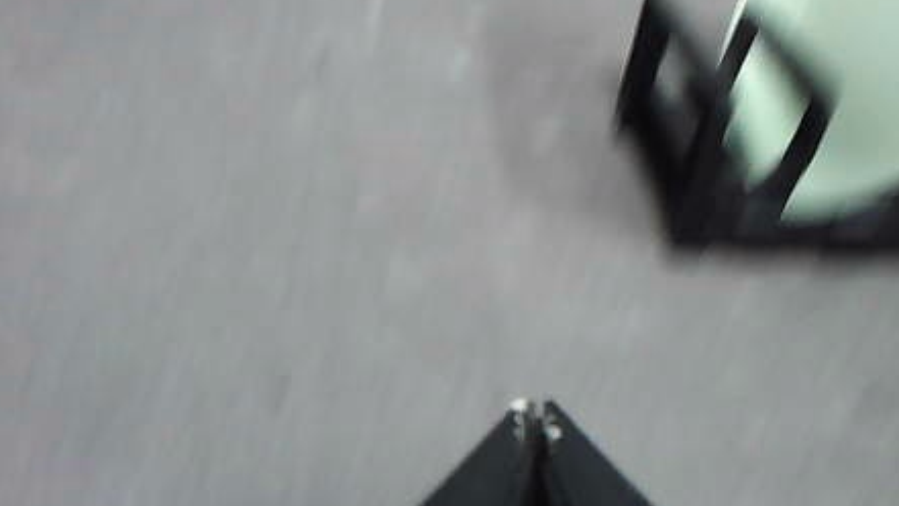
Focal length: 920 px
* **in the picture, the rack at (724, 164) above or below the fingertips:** above
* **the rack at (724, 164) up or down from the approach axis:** down
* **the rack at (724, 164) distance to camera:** 0.405 meters
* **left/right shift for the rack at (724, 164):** 0.083 meters to the right
